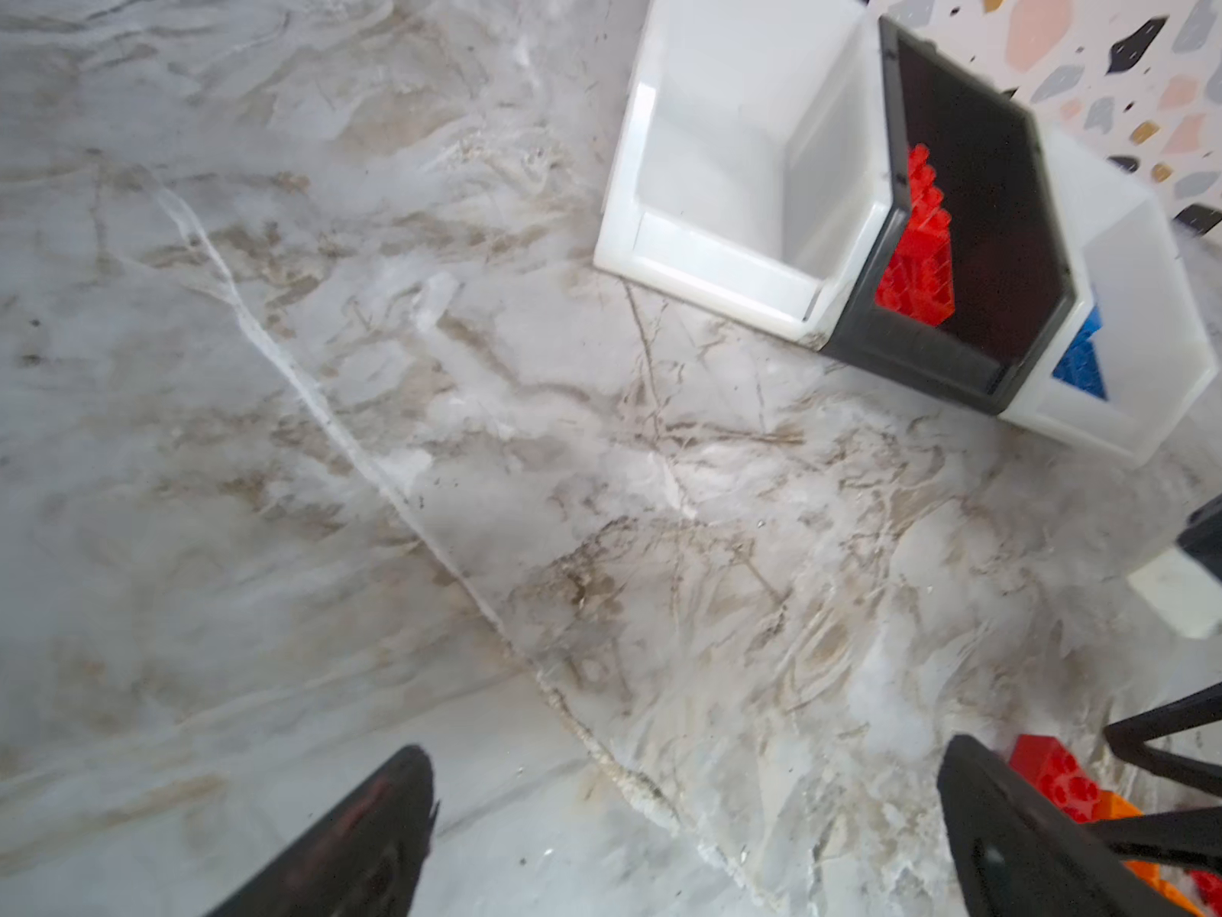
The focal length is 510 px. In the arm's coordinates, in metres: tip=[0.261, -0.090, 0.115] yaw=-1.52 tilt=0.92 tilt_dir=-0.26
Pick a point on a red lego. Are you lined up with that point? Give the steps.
Red lego: pixel (915, 291)
Spot straight below the gripper: (568, 745)
Offset right in the picture ≈ 0.181 m
Offset up in the picture ≈ 0.225 m
Picture right, in the arm's axes = (cos(yaw), sin(yaw)) = (cos(-1.52), sin(-1.52)) = (0.051, -0.999)
Picture up, in the arm's axes = (-sin(yaw), cos(yaw)) = (0.999, 0.051)
Move = offset right · picture right + offset up · picture up = 0.181 · (0.051, -0.999) + 0.225 · (0.999, 0.051) = (0.234, -0.169) m
New position = tip + move = (0.261, -0.090) + (0.234, -0.169) = (0.495, -0.259) m
Distance to move = √(0.234² + (-0.169)²) = 0.289 m
Lined up (within 0.02 m)? 0.289 ≥ 0.02, so no
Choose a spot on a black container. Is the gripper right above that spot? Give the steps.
Black container: pixel (965, 361)
Spot straight below the gripper: (568, 745)
Offset right in the picture ≈ 0.192 m
Offset up in the picture ≈ 0.173 m
Picture right, in the arm's axes = (cos(yaw), sin(yaw)) = (cos(-1.52), sin(-1.52)) = (0.051, -0.999)
Picture up, in the arm's axes = (-sin(yaw), cos(yaw)) = (0.999, 0.051)
Move = offset right · picture right + offset up · picture up = 0.192 · (0.051, -0.999) + 0.173 · (0.999, 0.051) = (0.183, -0.183) m
New position = tip + move = (0.261, -0.090) + (0.183, -0.183) = (0.444, -0.273) m
Distance to move = √(0.183² + (-0.183)²) = 0.259 m
Lined up (within 0.02 m)? 0.259 ≥ 0.02, so no
